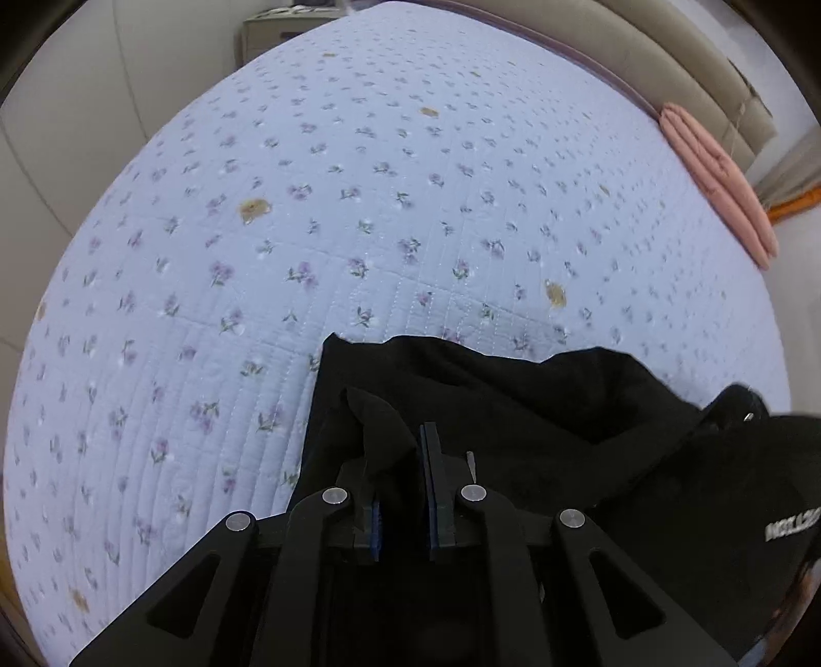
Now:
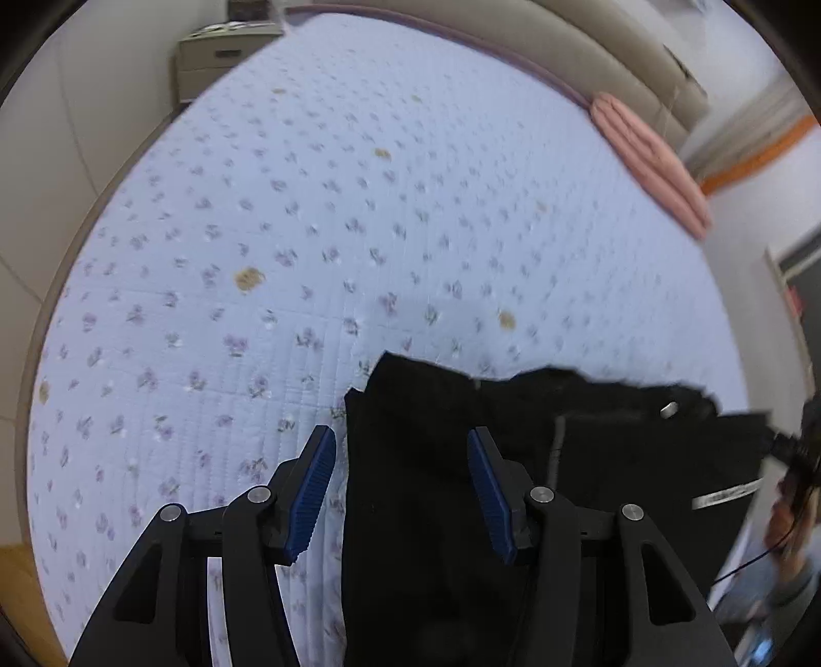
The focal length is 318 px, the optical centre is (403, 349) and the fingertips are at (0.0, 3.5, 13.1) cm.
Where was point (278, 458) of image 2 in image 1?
[234, 407]
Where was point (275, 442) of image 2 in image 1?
[235, 386]
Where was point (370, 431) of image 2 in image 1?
[349, 395]
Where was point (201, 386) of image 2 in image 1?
[174, 312]
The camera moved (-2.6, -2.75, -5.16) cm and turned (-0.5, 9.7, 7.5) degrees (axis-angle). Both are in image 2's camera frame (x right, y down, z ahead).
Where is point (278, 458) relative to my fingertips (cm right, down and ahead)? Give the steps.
In image 1: (234, 407)
Lens distortion: large, but it has little effect on this depth
With the camera's turn undone = (234, 407) rotated by (0.5, -9.7, -7.5) degrees = (168, 438)
Shift in x = 168 - 278 = -110 px
Pixels from centre = 168 - 403 = -235 px
Depth = (focal length * move right - pixels from centre * move ahead) / shift = (318 * (-2.6) - (-235) * (-5.16)) / (-110) = (-826.8 - 1212.6) / (-110) = -2039.4 / (-110) = 18.5 cm
Right of the camera ≈ -8.1 cm
Down from the camera ≈ 7.0 cm
Offset = (right, down, depth) - fingertips = (-8.1, 7.0, 18.5) - (0.0, 3.5, 13.1) = (-8.1, 3.5, 5.4) cm
Between the fingers? no
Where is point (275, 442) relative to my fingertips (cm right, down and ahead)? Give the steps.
In image 1: (235, 386)
Lens distortion: large, but it has little effect on this depth
With the camera's turn undone = (235, 386) rotated by (0.5, -9.7, -7.5) degrees = (166, 415)
Shift in x = 166 - 275 = -109 px
Pixels from centre = 166 - 403 = -237 px
Depth = (focal length * move right - pixels from centre * move ahead) / shift = (318 * (-2.6) - (-237) * (-5.16)) / (-109) = (-826.8 - 1222.92) / (-109) = -2049.72 / (-109) = 18.8 cm
Right of the camera ≈ -8.3 cm
Down from the camera ≈ 6.0 cm
Offset = (right, down, depth) - fingertips = (-8.3, 6.0, 18.8) - (0.0, 3.5, 13.1) = (-8.3, 2.5, 5.7) cm
Between the fingers? no
